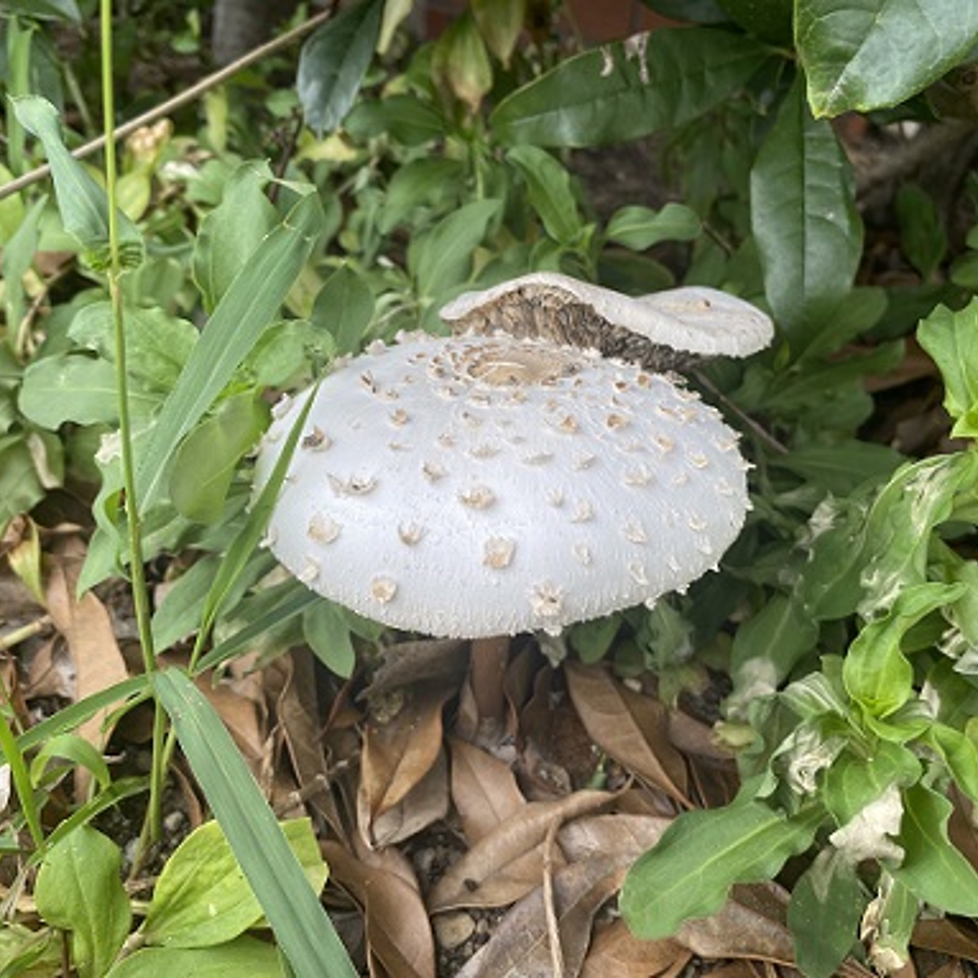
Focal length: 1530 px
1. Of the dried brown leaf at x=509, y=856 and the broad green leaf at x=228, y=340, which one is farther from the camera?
the dried brown leaf
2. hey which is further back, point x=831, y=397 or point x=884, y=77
point x=831, y=397
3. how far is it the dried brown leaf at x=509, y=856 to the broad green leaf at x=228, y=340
206 millimetres
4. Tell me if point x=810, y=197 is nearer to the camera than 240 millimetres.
no
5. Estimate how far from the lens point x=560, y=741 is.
565 millimetres
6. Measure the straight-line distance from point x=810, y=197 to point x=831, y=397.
97 millimetres
